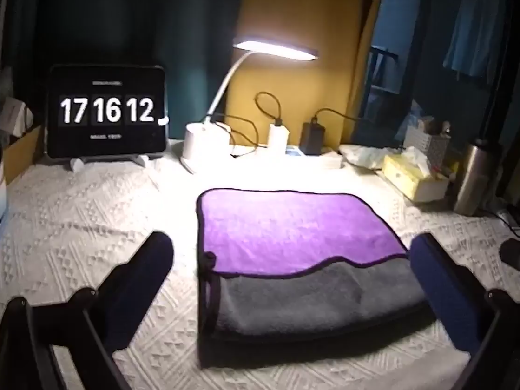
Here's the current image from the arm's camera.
> The white textured cloth at <72, 227> and the tissue box at <405, 176>: which one is nearer to the camera? Use a full sentence.
Weighing the white textured cloth at <72, 227> against the tissue box at <405, 176> for camera distance, the nearer is the white textured cloth.
> Would a 1 inch slot accommodate the tissue box at <405, 176> widthwise? Write 1 for yes and 0 for no.
0
> How far away from the viewer does the desk lamp at <207, 138> sit? No need to be exact. Use a full sentence.
The estimated depth of the desk lamp at <207, 138> from the camera is 20 inches.
